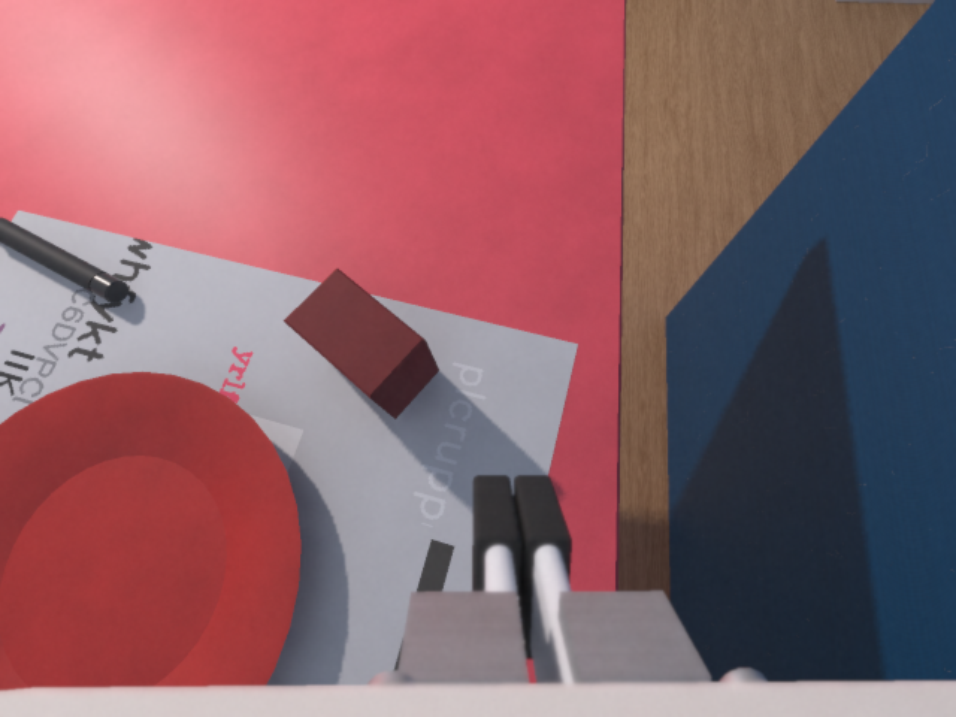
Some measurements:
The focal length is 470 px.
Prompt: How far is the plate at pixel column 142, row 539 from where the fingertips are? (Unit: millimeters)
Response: 249mm.

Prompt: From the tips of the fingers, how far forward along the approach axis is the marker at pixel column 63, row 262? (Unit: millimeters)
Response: 216mm.

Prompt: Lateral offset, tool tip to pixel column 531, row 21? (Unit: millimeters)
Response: Right: 40mm.

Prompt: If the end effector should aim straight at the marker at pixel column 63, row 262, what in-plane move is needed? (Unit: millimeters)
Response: Left: 267mm, up: 51mm.

